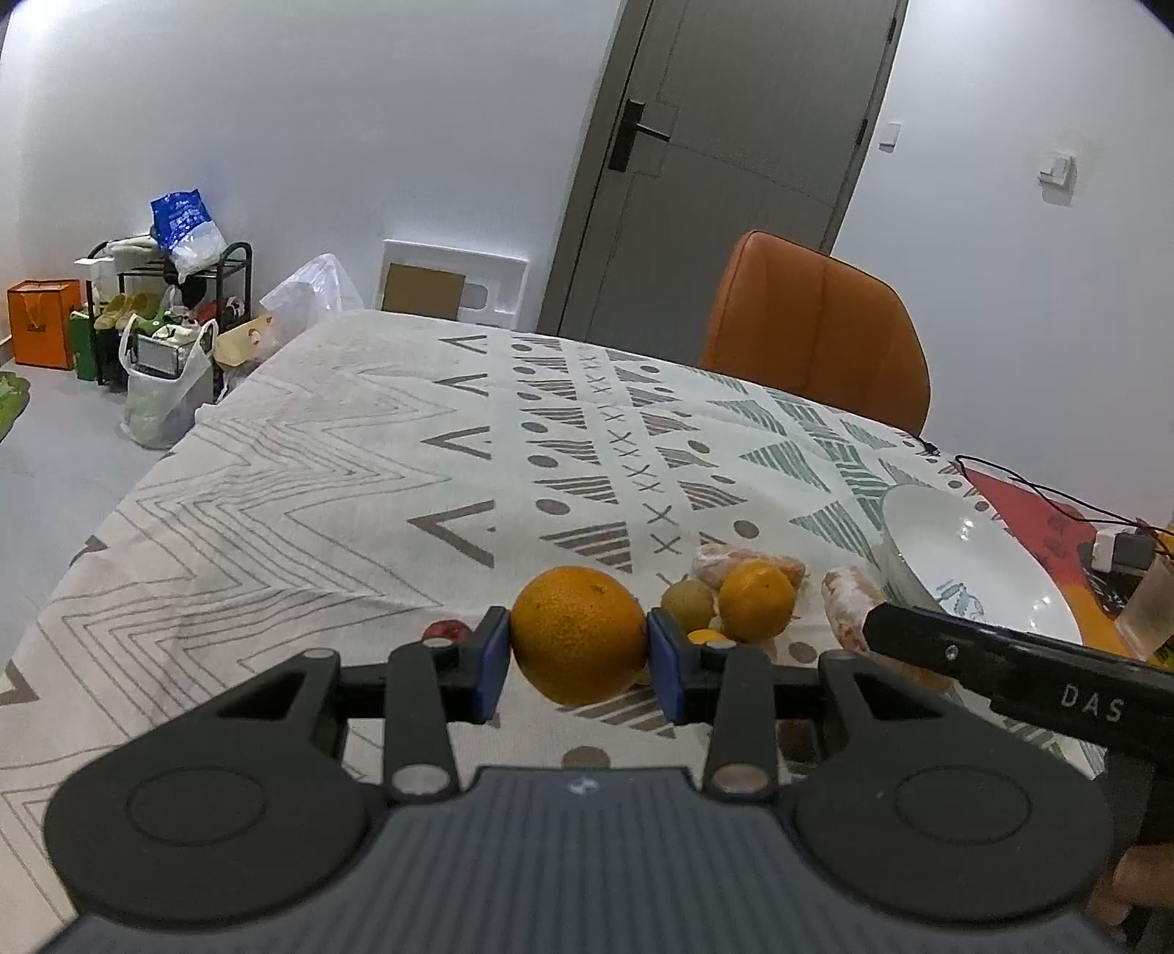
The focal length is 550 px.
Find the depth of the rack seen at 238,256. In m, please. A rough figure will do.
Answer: 1.41 m
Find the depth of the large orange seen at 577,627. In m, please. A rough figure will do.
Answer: 0.12 m
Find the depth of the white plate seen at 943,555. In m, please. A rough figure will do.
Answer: 0.37 m
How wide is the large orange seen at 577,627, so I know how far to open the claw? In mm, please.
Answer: 33 mm
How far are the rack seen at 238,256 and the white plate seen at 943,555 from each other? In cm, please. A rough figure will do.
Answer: 194 cm
